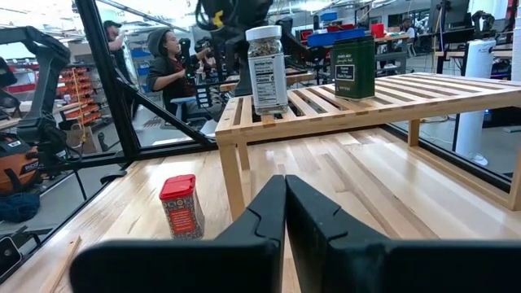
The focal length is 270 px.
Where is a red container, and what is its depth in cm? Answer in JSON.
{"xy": [177, 195], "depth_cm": 36.5}
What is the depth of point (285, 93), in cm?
36.4
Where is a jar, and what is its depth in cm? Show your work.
Location: (263, 36)
Edges: (250, 71), (284, 68)
Apparent span = sqrt((284 - 250)**2 + (71 - 68)**2) = 34 px
Actual span ~ 4.5 cm
Depth = focal length * actual span / apparent span = 270 * 4.5 / 34 = 35.7 cm
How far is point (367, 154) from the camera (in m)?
0.594
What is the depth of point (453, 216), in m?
0.360
